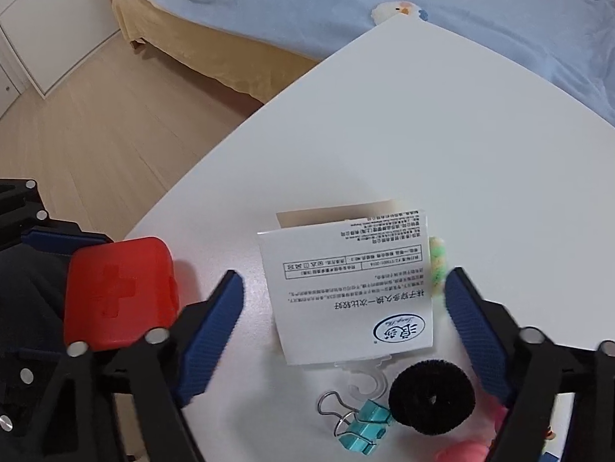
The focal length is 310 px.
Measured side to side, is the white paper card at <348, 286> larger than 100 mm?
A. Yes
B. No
B
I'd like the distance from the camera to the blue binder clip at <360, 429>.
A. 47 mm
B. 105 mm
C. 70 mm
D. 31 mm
B
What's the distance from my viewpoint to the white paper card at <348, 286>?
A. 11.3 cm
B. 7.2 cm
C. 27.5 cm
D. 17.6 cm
A
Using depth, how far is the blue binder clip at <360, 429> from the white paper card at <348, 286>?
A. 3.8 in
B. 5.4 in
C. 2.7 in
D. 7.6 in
C
